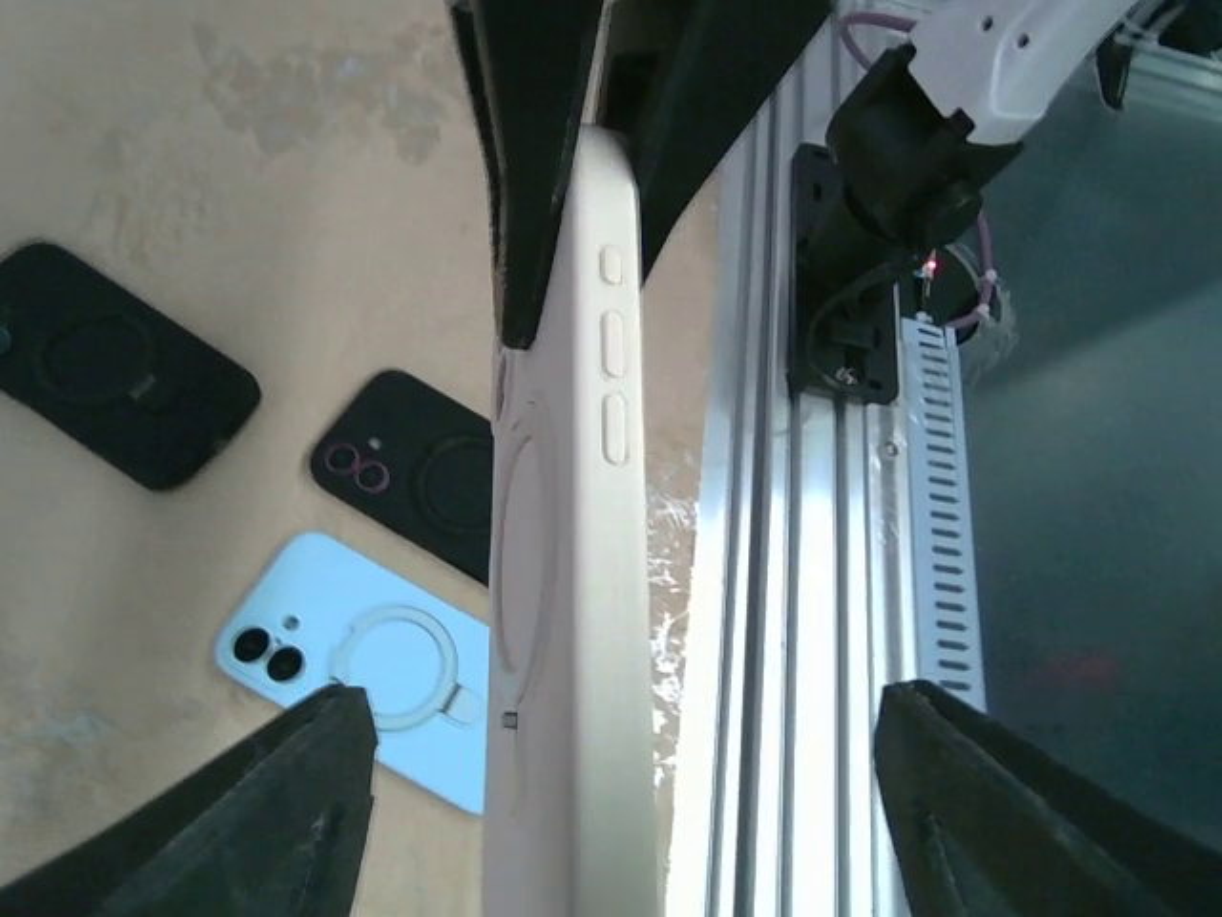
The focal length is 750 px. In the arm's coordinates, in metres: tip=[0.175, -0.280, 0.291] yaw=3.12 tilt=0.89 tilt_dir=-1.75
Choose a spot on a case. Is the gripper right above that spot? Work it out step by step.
Case: pixel (573, 554)
Going straight down, the gripper lands at: (618, 727)
Offset right in the image ≈ -0.006 m
Offset up in the image ≈ 0.023 m
Image right, in the arm's axes = (cos(yaw), sin(yaw)) = (cos(3.12), sin(3.12)) = (-1.000, 0.022)
Image up, in the arm's axes = (-sin(yaw), cos(yaw)) = (-0.022, -1.000)
Move = offset right × image right + offset up × image up = -0.006 × (-1.000, 0.022) + 0.023 × (-0.022, -1.000) = (0.005, -0.023) m
New position = tip + move = (0.175, -0.280) + (0.005, -0.023) = (0.180, -0.303) m
Distance to move = √(0.005² + (-0.023)²) = 0.024 m
Lined up (within 0.02 m)? 0.024 ≥ 0.02, so no
